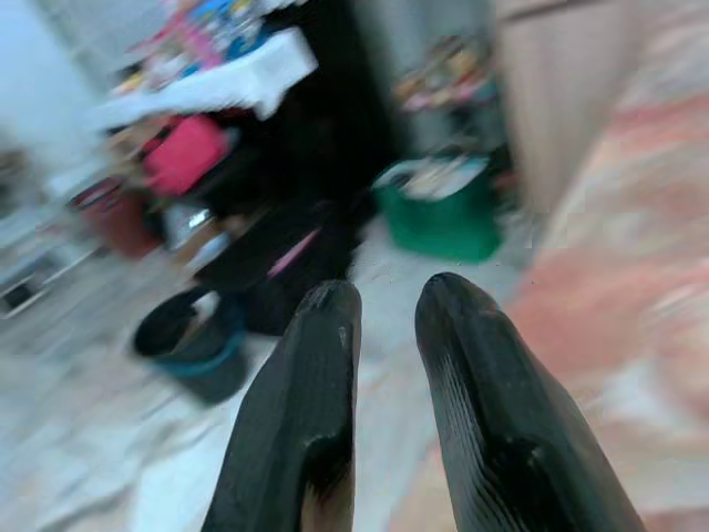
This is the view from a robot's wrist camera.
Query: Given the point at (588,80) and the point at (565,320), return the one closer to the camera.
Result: The point at (565,320).
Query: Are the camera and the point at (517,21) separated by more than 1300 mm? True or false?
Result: False.
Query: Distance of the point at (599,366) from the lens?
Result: Approximately 226 mm.
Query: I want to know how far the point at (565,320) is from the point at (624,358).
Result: Approximately 39 mm.
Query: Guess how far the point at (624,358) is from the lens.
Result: Approximately 225 mm.
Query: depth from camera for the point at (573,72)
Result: Approximately 936 mm.
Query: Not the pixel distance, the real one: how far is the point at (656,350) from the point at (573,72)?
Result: Approximately 891 mm.
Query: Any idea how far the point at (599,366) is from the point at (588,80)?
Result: Approximately 895 mm.
